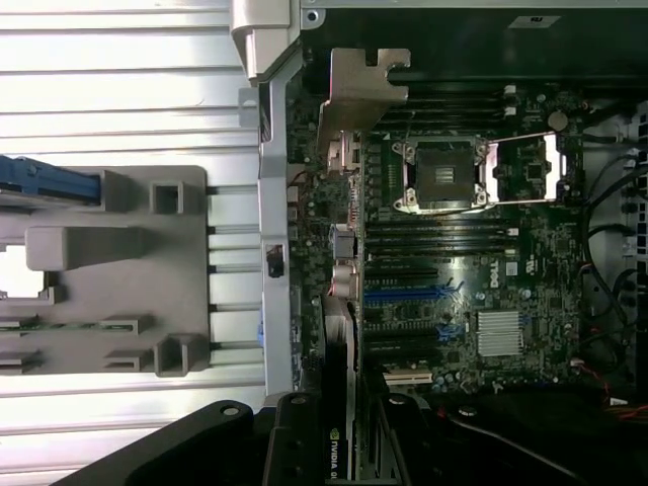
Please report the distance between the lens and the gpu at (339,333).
The distance between the lens and the gpu at (339,333) is 0.143 meters.
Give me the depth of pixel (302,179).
The distance from the camera to pixel (302,179) comes out to 0.357 meters.
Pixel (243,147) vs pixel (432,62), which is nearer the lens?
Between pixel (243,147) and pixel (432,62), the one more in the foreground is pixel (432,62).
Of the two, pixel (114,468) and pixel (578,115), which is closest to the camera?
The nearer to the camera, of pixel (114,468) and pixel (578,115), is pixel (114,468).
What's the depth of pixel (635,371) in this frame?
The z-distance from the camera to pixel (635,371) is 0.370 meters.
